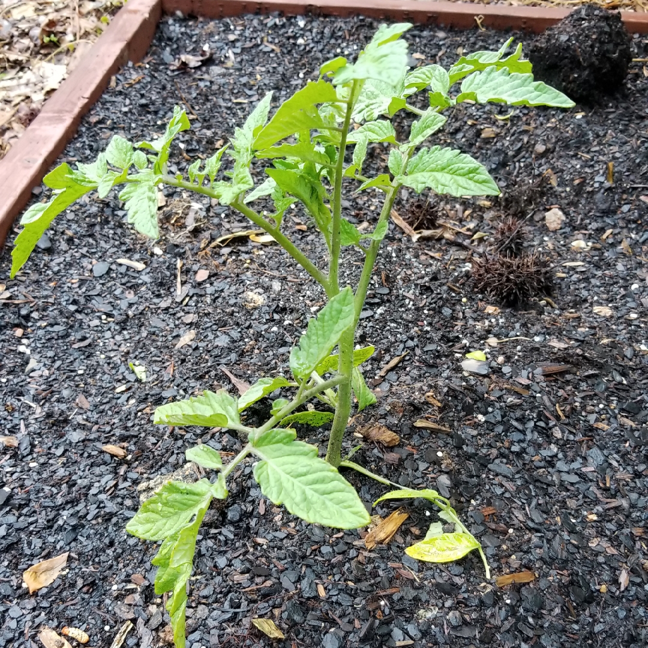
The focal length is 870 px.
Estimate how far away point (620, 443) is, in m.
0.56
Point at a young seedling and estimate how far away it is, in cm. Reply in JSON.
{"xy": [319, 191], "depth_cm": 42.6}
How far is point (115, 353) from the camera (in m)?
0.62
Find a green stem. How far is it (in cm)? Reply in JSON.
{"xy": [338, 200], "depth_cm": 40.9}
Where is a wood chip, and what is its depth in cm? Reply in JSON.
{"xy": [45, 572], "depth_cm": 51.0}
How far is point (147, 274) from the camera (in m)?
0.68
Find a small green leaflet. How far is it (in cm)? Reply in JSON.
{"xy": [308, 486], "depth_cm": 36.9}
